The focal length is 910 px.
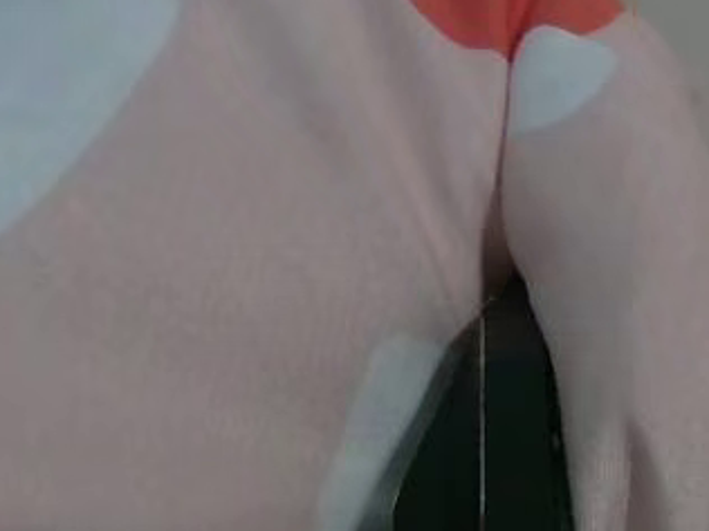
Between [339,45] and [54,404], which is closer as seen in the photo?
[54,404]

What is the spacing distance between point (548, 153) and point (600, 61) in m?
0.018

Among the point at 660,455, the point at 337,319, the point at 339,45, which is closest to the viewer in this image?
the point at 660,455

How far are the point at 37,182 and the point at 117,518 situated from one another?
0.108 ft

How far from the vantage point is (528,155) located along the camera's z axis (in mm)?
103

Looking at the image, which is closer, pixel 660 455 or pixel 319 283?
pixel 660 455

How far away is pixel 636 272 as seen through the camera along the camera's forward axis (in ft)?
0.266

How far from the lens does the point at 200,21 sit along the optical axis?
111mm

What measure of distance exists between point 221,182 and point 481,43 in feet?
0.142

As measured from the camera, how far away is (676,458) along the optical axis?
6.6 cm

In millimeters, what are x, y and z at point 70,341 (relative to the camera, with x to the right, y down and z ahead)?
(-23, 6, 80)

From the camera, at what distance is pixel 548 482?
6.9cm

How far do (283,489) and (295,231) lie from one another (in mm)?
27

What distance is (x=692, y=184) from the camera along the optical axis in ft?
0.302

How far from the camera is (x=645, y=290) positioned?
0.258 ft

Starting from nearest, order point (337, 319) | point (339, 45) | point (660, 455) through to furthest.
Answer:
point (660, 455) → point (337, 319) → point (339, 45)

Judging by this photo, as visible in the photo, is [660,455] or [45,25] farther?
[45,25]

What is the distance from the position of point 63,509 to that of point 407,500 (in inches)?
1.02

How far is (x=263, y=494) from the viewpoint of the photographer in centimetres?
8.0

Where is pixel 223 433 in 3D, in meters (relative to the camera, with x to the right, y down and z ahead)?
(-0.011, 0.014, 0.081)

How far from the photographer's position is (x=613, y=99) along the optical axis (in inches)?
4.07

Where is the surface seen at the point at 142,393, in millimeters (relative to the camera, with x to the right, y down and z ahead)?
(-17, 10, 80)
